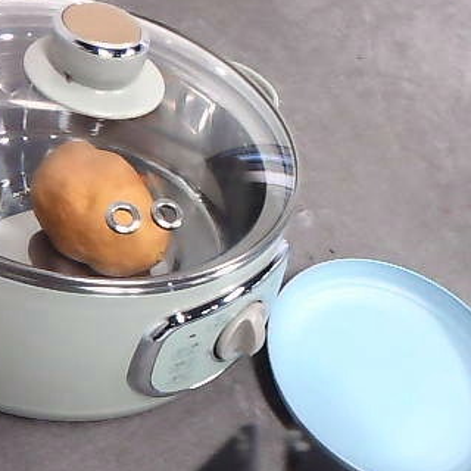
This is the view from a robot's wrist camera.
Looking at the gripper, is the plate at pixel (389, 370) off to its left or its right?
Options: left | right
right

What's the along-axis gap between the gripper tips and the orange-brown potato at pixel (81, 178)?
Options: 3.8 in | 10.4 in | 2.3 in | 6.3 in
10.4 in

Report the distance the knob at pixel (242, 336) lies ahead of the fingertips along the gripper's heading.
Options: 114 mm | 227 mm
227 mm

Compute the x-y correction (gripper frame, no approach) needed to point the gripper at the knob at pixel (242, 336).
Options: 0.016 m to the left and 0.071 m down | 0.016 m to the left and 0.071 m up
0.016 m to the left and 0.071 m down

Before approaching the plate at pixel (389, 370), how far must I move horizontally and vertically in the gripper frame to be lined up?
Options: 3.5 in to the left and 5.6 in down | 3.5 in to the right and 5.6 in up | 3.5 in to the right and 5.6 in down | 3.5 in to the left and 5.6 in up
3.5 in to the right and 5.6 in down

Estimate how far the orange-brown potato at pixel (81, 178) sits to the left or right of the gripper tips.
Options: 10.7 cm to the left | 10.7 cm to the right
10.7 cm to the left

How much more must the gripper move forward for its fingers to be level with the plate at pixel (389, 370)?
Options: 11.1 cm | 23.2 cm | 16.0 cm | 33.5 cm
33.5 cm

